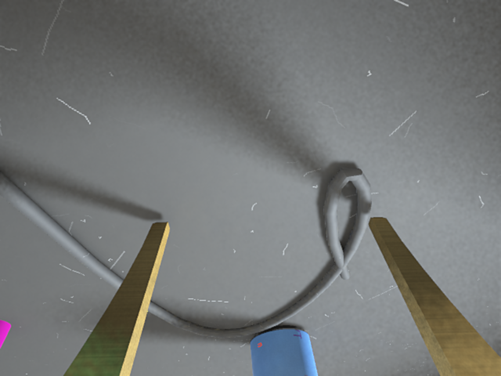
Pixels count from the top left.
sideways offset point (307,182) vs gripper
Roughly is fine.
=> right by 17 millimetres
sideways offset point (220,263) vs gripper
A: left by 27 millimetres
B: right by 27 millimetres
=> A: left by 27 millimetres
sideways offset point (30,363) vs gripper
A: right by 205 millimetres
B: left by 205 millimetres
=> B: left by 205 millimetres
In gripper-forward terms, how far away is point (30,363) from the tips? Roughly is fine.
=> 15 millimetres
